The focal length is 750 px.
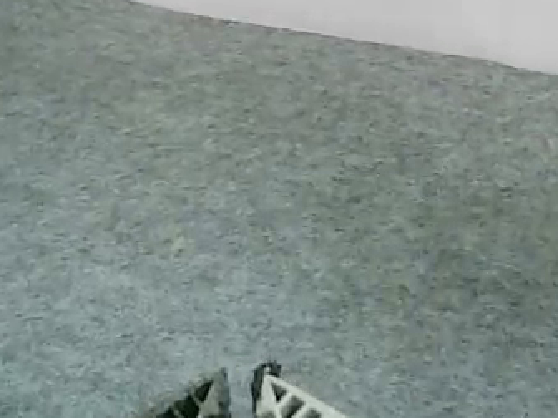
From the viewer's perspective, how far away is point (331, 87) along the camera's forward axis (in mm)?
437

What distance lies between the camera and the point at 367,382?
0.865ft

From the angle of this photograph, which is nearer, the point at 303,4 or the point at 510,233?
the point at 510,233

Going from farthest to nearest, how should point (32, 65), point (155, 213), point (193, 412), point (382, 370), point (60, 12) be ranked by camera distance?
point (60, 12), point (32, 65), point (155, 213), point (382, 370), point (193, 412)

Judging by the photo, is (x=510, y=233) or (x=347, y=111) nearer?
(x=510, y=233)

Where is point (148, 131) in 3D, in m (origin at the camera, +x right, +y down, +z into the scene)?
(-0.069, -0.041, 0.402)

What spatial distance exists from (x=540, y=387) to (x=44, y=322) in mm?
186

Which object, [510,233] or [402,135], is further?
[402,135]

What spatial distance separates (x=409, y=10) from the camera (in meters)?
0.466

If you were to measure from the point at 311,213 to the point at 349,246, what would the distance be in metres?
0.028

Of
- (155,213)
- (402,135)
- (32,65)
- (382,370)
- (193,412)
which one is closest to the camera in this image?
(193,412)

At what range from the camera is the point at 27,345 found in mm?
279

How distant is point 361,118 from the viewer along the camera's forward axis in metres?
0.409

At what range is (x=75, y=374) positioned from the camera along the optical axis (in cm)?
26.8

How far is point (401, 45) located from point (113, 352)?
0.290 meters

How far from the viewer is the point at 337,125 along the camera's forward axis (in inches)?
15.94

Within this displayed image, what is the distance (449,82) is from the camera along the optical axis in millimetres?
438

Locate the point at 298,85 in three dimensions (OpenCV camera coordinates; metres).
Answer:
(0.011, -0.071, 0.440)

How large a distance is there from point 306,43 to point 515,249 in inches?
8.54

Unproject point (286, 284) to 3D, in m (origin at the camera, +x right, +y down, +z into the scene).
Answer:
(0.003, 0.031, 0.305)

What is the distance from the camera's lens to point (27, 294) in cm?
30.2

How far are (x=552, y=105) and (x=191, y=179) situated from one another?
19.9 centimetres

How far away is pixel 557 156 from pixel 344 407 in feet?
0.629
